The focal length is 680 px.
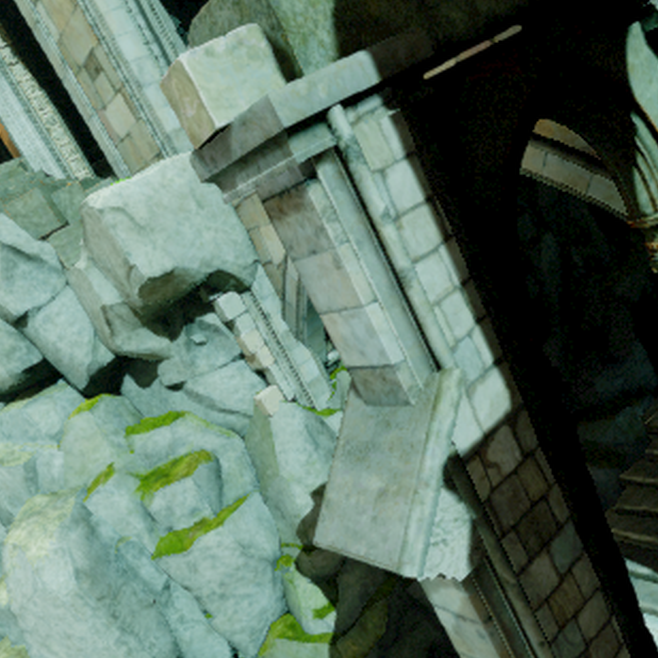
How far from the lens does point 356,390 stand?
171 inches

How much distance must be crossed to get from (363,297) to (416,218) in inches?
20.0

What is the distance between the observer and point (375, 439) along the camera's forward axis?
401 cm

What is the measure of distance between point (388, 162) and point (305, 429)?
11248 mm

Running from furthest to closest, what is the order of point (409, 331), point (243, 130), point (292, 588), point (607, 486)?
1. point (607, 486)
2. point (292, 588)
3. point (409, 331)
4. point (243, 130)

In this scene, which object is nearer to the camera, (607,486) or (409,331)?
(409,331)

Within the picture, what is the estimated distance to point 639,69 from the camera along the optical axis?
5.59m

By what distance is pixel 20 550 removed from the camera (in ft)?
43.9

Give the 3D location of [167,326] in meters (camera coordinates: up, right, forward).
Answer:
(-0.07, -3.32, 14.30)

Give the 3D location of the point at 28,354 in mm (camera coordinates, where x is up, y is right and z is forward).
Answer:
(-683, -6551, 15182)

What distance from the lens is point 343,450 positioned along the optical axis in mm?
4240

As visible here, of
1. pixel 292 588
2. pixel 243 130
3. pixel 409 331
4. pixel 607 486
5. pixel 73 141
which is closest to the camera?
pixel 243 130

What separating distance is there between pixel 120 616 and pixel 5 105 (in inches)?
481

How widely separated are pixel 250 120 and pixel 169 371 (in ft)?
39.5

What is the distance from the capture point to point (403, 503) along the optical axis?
3.61 meters

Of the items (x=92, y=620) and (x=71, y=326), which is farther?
(x=71, y=326)

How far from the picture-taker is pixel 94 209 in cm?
1215

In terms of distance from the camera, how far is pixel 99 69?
542 inches

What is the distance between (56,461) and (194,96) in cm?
1357

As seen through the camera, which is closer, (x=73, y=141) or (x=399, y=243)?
(x=399, y=243)

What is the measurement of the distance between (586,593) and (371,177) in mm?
3050

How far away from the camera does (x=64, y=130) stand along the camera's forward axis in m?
17.8

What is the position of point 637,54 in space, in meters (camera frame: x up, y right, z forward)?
(2.06, 2.39, 5.58)
